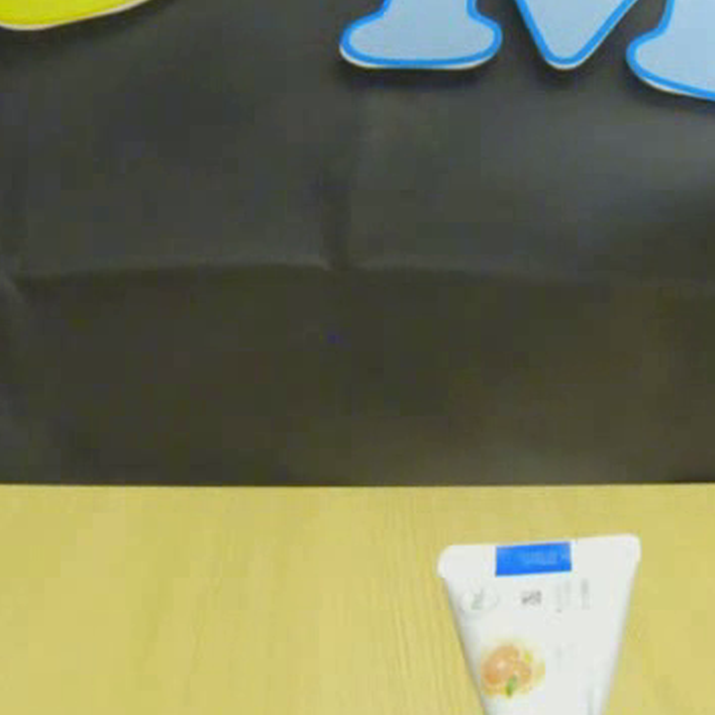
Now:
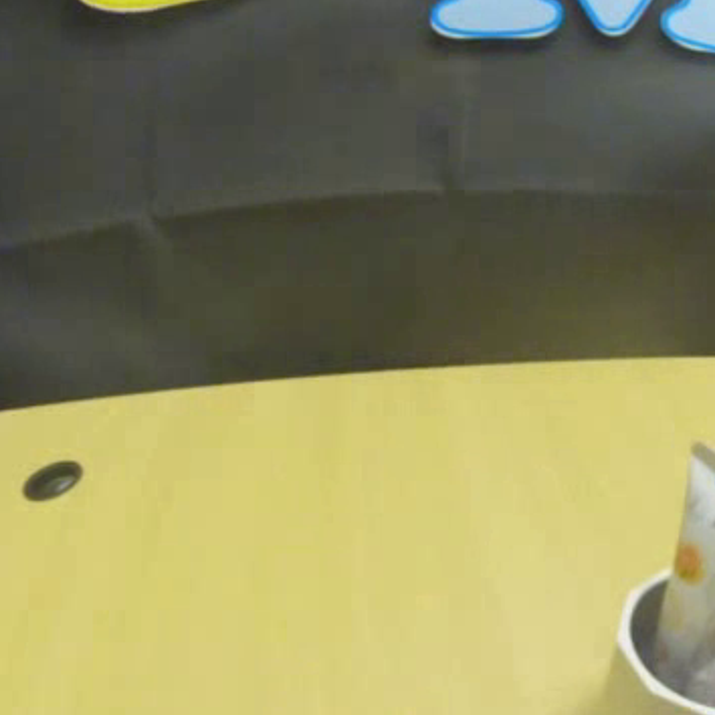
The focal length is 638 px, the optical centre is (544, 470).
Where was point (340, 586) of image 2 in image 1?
out of view
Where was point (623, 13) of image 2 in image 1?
[579, 40]
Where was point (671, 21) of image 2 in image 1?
[640, 52]
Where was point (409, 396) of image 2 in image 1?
[272, 523]
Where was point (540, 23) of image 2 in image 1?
[473, 50]
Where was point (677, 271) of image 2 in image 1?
[623, 377]
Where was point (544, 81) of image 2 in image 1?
[474, 126]
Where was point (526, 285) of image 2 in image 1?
[431, 388]
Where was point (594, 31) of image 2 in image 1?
[541, 62]
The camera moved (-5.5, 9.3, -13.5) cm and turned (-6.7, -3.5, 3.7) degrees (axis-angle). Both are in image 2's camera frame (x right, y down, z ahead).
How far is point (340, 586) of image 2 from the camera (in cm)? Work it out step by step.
In image 1: out of view, so can't triangulate
Depth ~ 42.0 cm
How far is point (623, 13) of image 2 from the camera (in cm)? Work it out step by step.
In image 1: (579, 40)
Lens distortion: too large to triangulate
Depth ~ 51.1 cm
